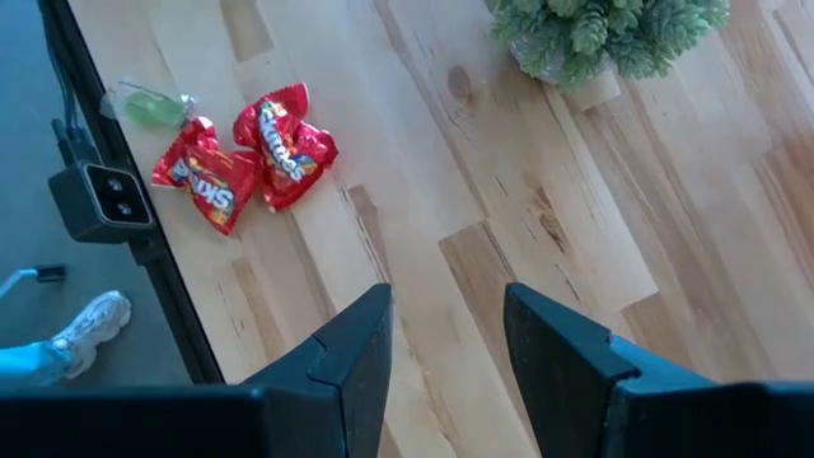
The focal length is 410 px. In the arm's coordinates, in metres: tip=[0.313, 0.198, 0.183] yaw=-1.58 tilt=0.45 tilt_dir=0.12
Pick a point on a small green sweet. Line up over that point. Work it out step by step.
Small green sweet: at (153, 106)
Going straight down, the gripper lands at: (448, 276)
Error right in the image: about -0.220 m
Error up in the image: about 0.128 m
Image right, in the arm's axes = (cos(yaw), sin(yaw)) = (cos(-1.58), sin(-1.58)) = (-0.009, -1.000)
Image up, in the arm's axes = (-sin(yaw), cos(yaw)) = (1.000, -0.009)
Move = error right * image right + error up * image up = -0.220 * (-0.009, -1.000) + 0.128 * (1.000, -0.009) = (0.130, 0.219) m
Goal = tip + move = (0.313, 0.198) + (0.130, 0.219) = (0.443, 0.417) m
Distance to move = sqrt(0.130^2 + 0.219^2) = 0.255 m
Lined up before moving (within 0.02 m)? 0.255 >= 0.02, so no
